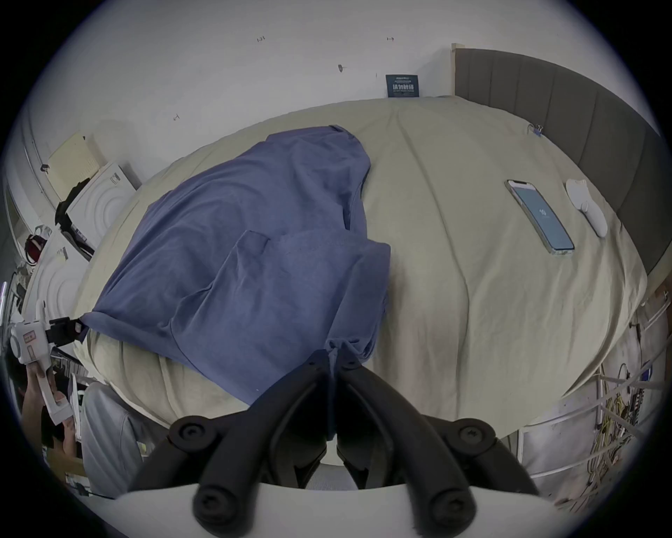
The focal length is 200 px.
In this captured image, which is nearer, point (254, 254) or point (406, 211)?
point (254, 254)

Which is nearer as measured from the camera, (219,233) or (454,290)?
(454,290)

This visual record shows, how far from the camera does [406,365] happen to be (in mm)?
132

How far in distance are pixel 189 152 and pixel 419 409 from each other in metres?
1.512

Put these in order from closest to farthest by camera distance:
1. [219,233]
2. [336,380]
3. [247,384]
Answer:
[336,380] < [247,384] < [219,233]

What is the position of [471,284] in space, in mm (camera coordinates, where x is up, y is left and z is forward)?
(-14, -124, 154)

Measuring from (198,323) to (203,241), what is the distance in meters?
0.135

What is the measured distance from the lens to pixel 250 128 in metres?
0.694

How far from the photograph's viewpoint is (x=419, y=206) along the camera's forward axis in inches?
8.51

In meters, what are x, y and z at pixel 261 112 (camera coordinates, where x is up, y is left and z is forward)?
(0.835, 0.398, 0.797)

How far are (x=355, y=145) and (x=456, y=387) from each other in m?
0.364

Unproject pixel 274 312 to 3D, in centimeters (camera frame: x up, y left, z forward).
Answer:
(-3.6, 5.0, 15.5)

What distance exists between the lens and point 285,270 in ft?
0.557

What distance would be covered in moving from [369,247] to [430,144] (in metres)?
0.295

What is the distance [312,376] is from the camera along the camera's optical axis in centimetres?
8.0

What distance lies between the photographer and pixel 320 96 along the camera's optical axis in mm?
765

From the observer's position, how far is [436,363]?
127 millimetres

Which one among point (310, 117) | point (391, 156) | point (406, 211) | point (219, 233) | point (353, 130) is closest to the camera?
point (406, 211)

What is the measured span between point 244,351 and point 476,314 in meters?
0.196

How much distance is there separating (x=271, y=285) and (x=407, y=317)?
4.65 inches

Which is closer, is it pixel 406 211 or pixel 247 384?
pixel 247 384

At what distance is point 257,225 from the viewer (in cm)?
23.8

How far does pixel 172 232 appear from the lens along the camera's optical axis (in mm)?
267
